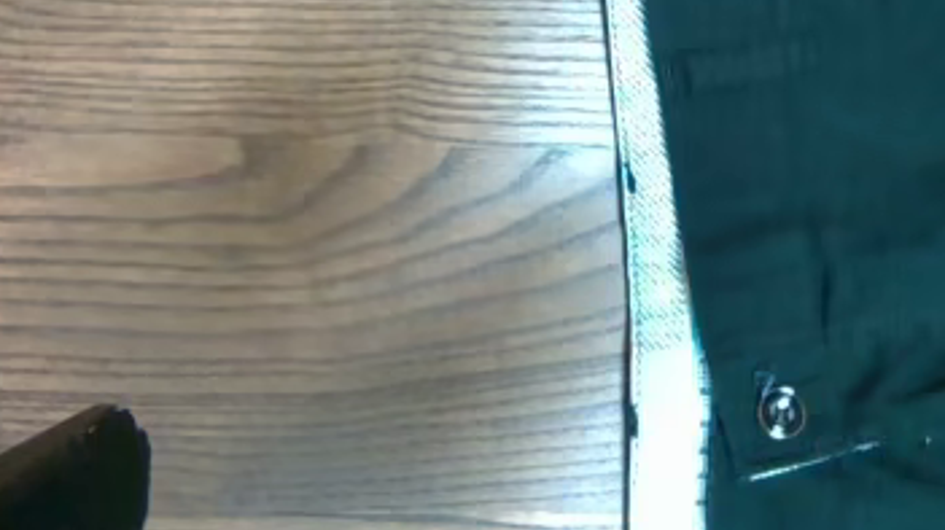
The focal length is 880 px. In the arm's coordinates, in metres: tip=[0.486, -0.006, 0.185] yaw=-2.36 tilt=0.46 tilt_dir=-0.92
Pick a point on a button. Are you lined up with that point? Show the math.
Button: at (782, 412)
Where the gripper would land: (525, 252)
Error right in the picture ≈ 0.084 m
Error up in the picture ≈ -0.052 m
Picture right, in the arm's axes = (cos(yaw), sin(yaw)) = (cos(-2.36), sin(-2.36)) = (-0.710, -0.704)
Picture up, in the arm's axes = (-sin(yaw), cos(yaw)) = (0.704, -0.710)
Move = error right × picture right + error up × picture up = 0.084 × (-0.710, -0.704) + (-0.052) × (0.704, -0.710) = (-0.096, -0.022) m
Target = tip + move = (0.486, -0.006) + (-0.096, -0.022) = (0.390, -0.028) m
Length of the move = √((-0.096)² + (-0.022)²) = 0.098 m
Lined up (within 0.02 m)? 0.098 ≥ 0.02, so no
